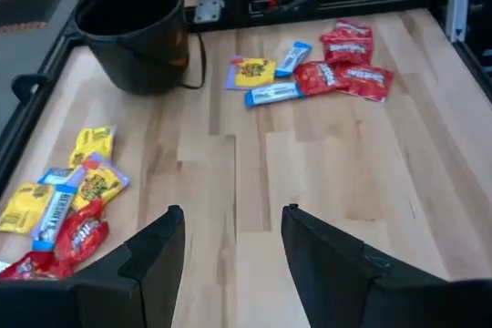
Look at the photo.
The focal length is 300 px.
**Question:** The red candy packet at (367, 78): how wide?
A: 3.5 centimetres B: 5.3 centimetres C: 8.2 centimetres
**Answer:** C

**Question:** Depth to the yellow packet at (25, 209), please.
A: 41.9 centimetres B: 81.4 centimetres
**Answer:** A

